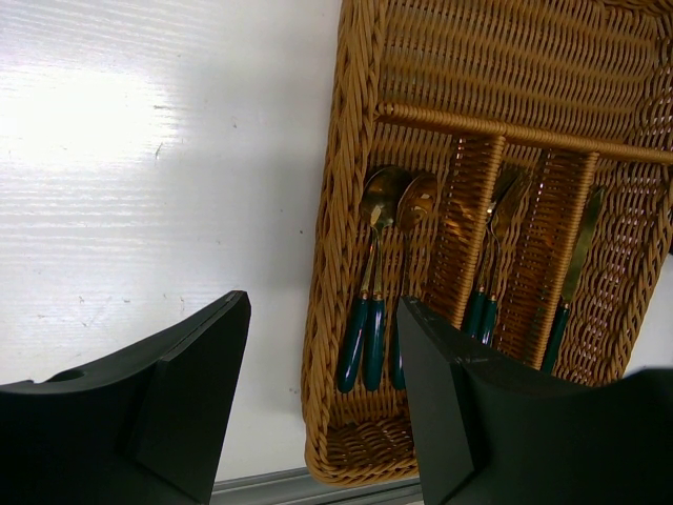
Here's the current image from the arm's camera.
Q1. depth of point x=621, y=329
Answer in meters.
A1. 0.361 m

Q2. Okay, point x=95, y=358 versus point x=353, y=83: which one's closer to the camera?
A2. point x=353, y=83

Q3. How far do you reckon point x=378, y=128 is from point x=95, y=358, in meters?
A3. 0.253 m

